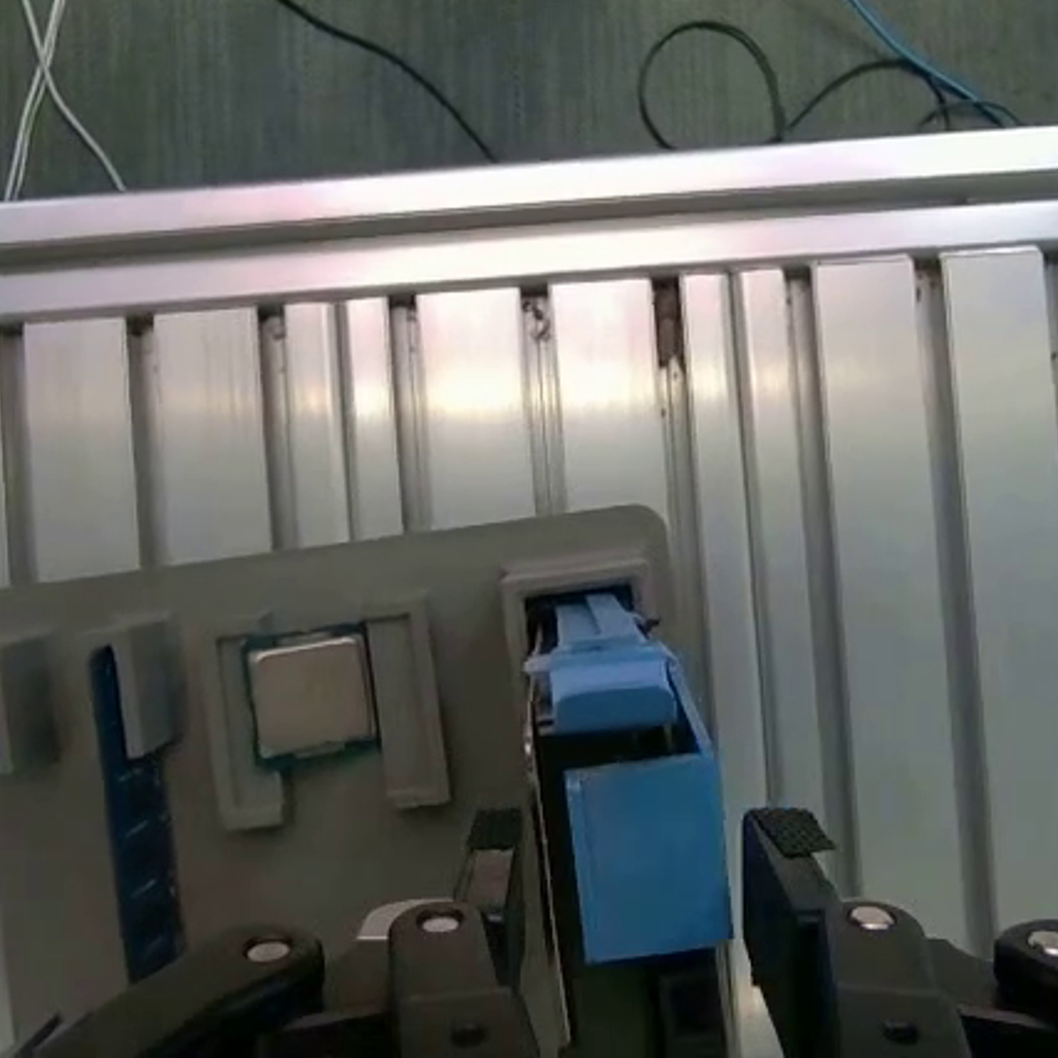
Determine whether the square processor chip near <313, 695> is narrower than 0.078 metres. Yes
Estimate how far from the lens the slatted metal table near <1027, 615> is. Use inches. About 11.6 inches from the camera.
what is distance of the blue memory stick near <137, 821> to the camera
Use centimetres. I'd estimate 26.6 centimetres.
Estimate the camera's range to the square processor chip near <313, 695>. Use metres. Its depth is about 0.274 metres.
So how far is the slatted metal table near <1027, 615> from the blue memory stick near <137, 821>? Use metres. I get 0.263 metres.
